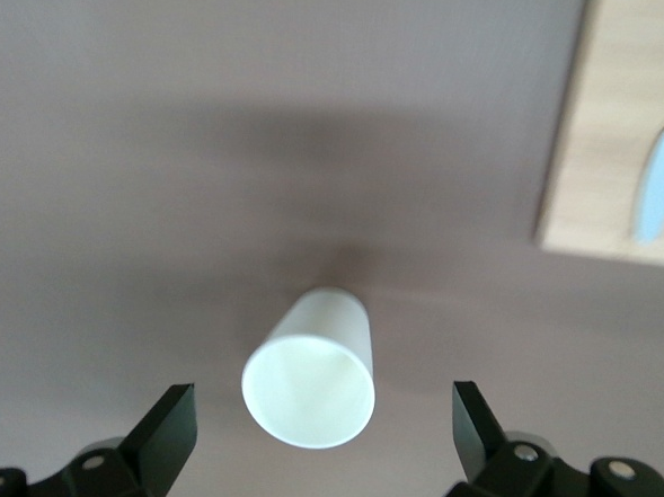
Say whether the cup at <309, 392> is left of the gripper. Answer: yes
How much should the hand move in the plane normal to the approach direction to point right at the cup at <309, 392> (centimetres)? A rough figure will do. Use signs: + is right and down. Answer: -2, 6
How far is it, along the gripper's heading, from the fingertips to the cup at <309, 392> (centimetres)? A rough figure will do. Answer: 11
